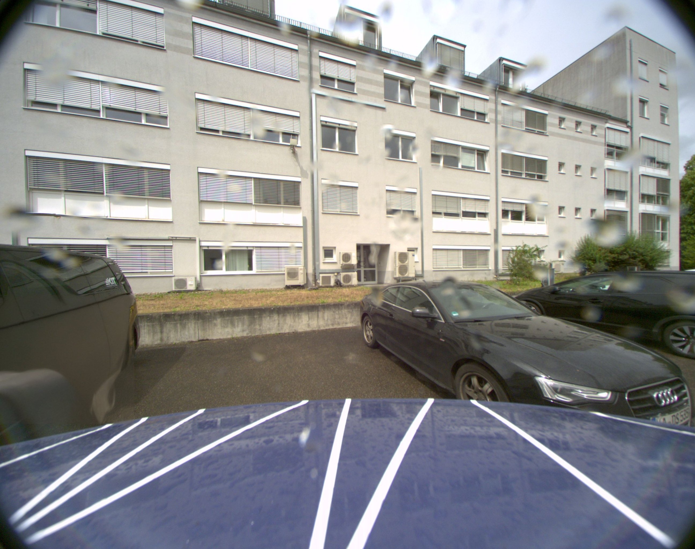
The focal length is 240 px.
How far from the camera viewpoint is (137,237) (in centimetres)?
949

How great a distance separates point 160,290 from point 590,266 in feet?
65.6

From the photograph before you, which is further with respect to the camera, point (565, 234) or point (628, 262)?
point (565, 234)

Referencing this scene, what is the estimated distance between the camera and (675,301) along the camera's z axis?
4168 mm

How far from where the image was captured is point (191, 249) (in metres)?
10.1

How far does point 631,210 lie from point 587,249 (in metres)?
12.9

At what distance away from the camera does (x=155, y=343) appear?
5.14 m

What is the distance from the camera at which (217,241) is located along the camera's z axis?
10.4 m

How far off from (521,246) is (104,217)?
21.5m

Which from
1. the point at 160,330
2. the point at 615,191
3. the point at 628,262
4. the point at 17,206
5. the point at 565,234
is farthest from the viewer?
the point at 615,191

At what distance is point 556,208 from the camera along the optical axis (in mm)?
16775

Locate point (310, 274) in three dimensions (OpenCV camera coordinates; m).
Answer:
(-1.84, -0.11, 11.62)

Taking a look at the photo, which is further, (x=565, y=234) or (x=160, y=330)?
(x=565, y=234)

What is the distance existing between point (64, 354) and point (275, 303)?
16.2 feet

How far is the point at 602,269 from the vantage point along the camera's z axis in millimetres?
12120

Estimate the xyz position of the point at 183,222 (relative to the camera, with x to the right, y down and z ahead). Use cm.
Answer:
(-673, -222, 994)

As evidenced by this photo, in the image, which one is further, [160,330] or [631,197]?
[631,197]

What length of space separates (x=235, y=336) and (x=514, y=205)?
17613 millimetres

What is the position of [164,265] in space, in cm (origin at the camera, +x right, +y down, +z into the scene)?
(-745, -47, 985)

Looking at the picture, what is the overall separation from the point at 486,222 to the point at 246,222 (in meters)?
13.7

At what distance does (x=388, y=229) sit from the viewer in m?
12.8

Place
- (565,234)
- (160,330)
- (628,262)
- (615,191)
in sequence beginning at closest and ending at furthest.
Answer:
(160,330), (628,262), (565,234), (615,191)

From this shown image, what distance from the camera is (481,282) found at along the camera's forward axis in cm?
1481
